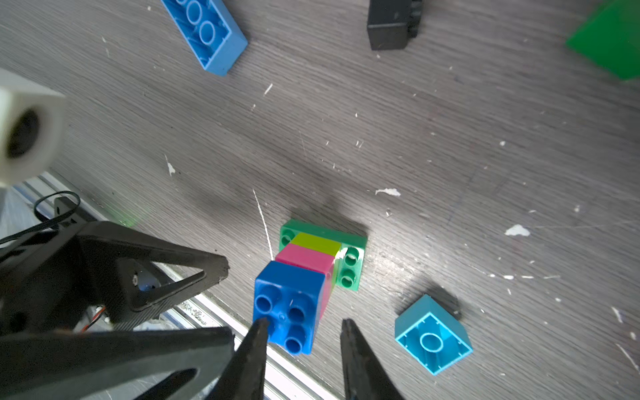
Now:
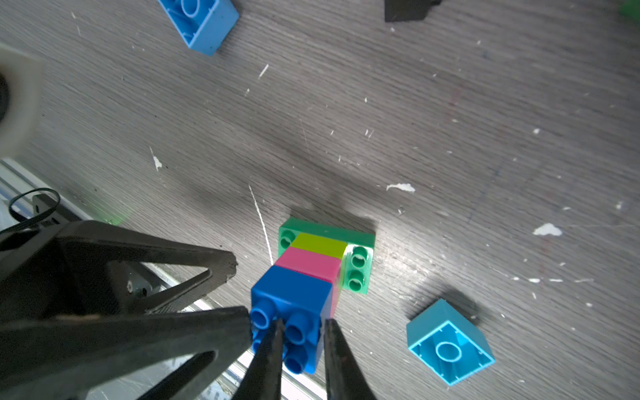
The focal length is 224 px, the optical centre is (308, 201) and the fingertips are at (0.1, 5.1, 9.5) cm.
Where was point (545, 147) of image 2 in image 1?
[511, 157]
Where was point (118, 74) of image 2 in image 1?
[140, 90]
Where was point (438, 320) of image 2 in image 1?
[421, 312]
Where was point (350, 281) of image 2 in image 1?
[342, 278]
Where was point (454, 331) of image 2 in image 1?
[436, 322]
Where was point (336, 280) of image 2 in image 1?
[329, 275]
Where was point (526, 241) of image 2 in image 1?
[499, 241]
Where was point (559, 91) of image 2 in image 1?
[519, 110]
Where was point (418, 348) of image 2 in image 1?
[404, 339]
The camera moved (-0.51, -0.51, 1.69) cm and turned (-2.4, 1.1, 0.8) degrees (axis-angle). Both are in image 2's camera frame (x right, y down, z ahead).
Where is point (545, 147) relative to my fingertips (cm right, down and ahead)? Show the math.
Match in image 1: (511, 157)
Lens distortion: small
Without the rotation = (511, 157) rotated by (2.4, -1.1, -0.8) degrees = (504, 145)
Parallax in x = 504 - 545 = -41 px
Pixels from centre = 504 - 308 = 196 px
Depth = (focal length × move right - pixels from centre × move ahead) / parallax = (224 × (-0.51) - 196 × 1.69) / (-41) = (-114.24 - 331.24) / (-41) = -445.48 / (-41) = 10.9 cm
Right of the camera = (x - centre x) × depth / focal length = (545 - 308) × 10.9 / 224 = 11.5 cm
Down from the camera = (y - centre y) × depth / focal length = (147 - 201) × 10.9 / 224 = -2.6 cm
From the fingertips = (right, down, depth) - fingertips = (11.5, -2.6, 10.9) - (0.1, 5.1, 9.5) = (11.4, -7.7, 1.4) cm
Between the fingers? no
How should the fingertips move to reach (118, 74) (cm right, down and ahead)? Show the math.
Match in image 1: (140, 90)
Lens distortion: small
Without the rotation = (140, 90) rotated by (2.4, -1.1, -0.8) degrees = (128, 79)
Parallax in x = 128 - 118 = 10 px
Pixels from centre = 128 - 308 = -180 px
Depth = (focal length × move right - pixels from centre × move ahead) / parallax = (224 × (-0.51) - (-180) × 1.69) / 10 = (-114.24 - (-304.2)) / 10 = 189.96 / 10 = 19.0 cm
Right of the camera ≈ -16.1 cm
Down from the camera ≈ -10.1 cm
From the fingertips = (right, down, depth) - fingertips = (-16.1, -10.1, 19.0) - (0.1, 5.1, 9.5) = (-16.2, -15.2, 9.5) cm
Between the fingers? no
